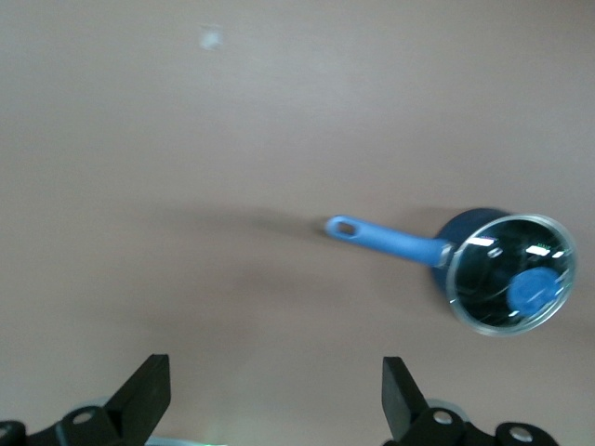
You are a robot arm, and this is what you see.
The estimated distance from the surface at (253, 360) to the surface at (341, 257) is 22.3 cm.
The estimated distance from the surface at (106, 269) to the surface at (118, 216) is 8.6 cm.
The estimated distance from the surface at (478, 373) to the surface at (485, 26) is 53.6 cm.
